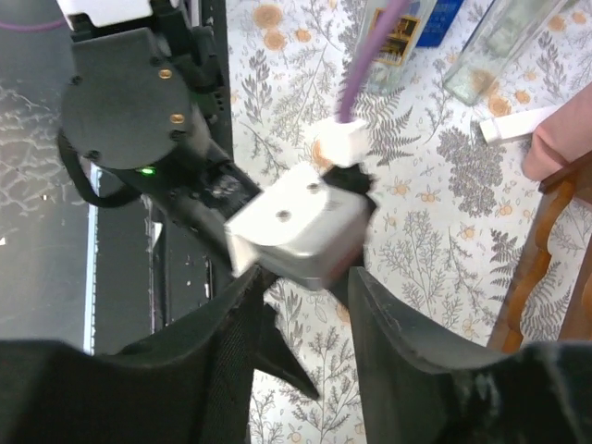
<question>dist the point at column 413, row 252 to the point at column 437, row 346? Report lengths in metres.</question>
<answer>roughly 0.397 metres</answer>
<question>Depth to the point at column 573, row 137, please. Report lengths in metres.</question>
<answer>Estimated at 0.409 metres.</answer>
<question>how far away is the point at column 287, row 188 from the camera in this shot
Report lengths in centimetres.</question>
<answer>Maybe 18.1 centimetres.</answer>
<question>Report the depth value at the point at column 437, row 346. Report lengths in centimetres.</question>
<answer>It's 7.4 centimetres away.</answer>
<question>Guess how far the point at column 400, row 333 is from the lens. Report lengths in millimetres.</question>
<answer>84 millimetres.</answer>
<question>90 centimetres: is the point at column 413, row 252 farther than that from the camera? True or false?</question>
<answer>false</answer>
